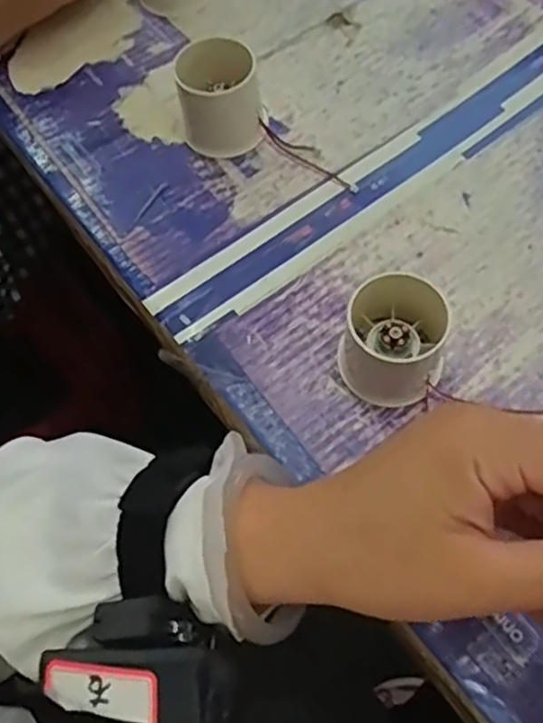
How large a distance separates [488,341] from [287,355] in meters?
0.113

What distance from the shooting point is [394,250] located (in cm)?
41.1

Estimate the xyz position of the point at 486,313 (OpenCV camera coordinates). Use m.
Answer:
(0.123, -0.027, 0.388)

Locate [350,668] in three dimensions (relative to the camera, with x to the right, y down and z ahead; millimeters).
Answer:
(39, 150, 331)

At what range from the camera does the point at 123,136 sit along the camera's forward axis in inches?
18.37

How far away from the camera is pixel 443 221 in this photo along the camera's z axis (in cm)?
41.7

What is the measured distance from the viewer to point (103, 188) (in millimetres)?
451

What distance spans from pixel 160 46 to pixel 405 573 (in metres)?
0.437

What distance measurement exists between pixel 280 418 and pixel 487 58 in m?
0.298

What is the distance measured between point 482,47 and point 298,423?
0.305 m

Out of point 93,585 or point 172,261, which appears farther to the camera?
point 172,261

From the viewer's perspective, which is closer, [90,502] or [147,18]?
[90,502]

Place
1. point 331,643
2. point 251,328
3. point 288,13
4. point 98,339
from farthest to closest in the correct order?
point 98,339, point 288,13, point 251,328, point 331,643

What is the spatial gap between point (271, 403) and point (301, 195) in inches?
5.62

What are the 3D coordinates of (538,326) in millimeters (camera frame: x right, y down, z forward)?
(151, -20, 382)

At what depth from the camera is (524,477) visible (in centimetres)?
20.9

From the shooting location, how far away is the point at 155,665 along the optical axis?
0.236m

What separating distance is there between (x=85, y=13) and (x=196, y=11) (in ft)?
0.268

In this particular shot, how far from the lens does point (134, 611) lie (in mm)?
247

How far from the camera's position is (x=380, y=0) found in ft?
1.669

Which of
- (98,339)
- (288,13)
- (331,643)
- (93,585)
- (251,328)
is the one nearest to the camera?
(93,585)

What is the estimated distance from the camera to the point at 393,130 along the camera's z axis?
0.453 meters

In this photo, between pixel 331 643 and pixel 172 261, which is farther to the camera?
pixel 172 261
